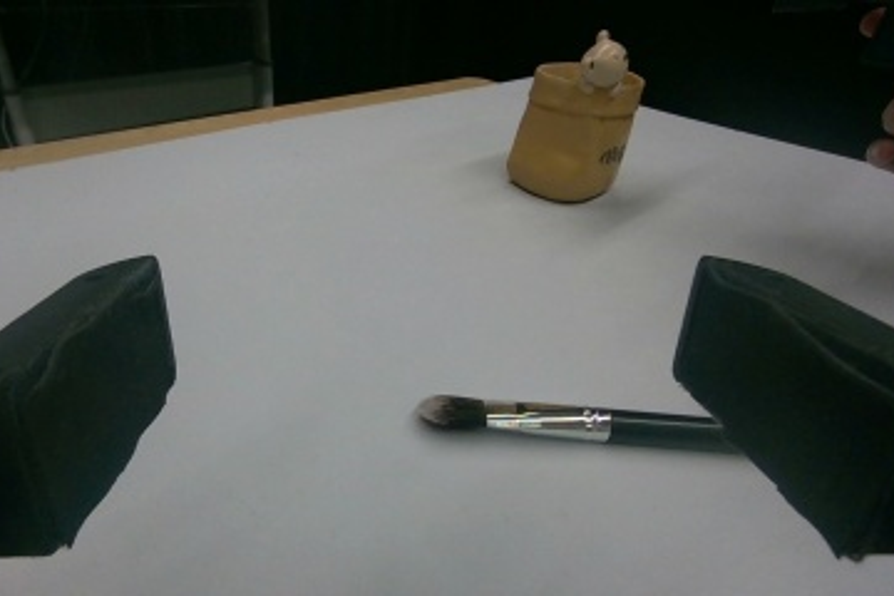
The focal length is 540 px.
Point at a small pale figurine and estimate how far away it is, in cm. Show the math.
Position in the image: (607, 63)
Endpoints: (602, 87), (608, 32)
Apparent span = √((608 − 602)² + (87 − 32)²) = 55 px
Real span ≈ 3.3 cm
Distance = focal length × real span / apparent span = 540 × 3.3 / 55 = 32.4 cm
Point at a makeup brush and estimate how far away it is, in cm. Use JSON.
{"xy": [577, 423], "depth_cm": 19.7}
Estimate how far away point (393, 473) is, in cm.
18.3
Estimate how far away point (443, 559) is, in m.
0.159
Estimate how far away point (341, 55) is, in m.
1.769
